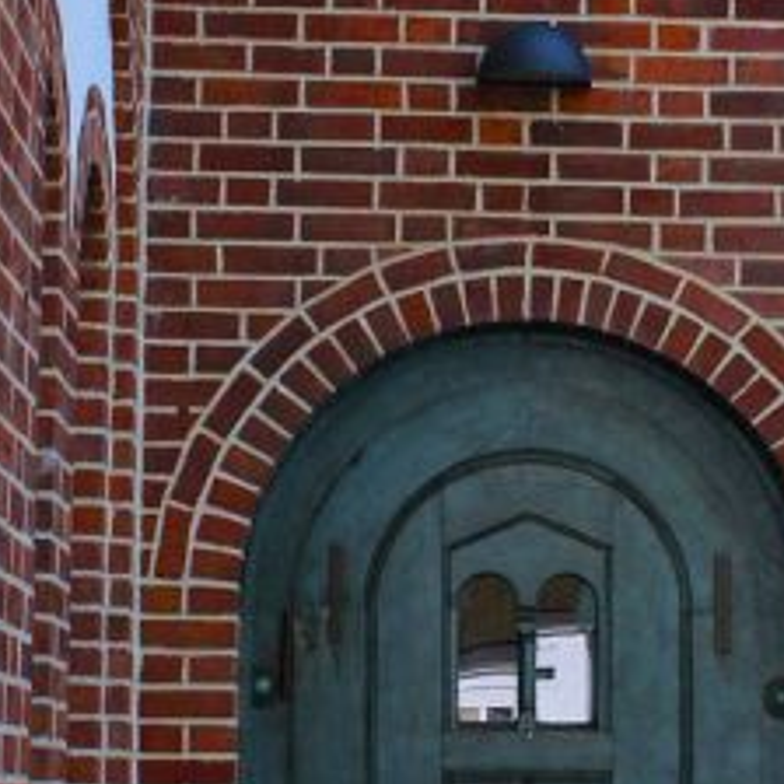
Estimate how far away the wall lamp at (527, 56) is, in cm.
714.8
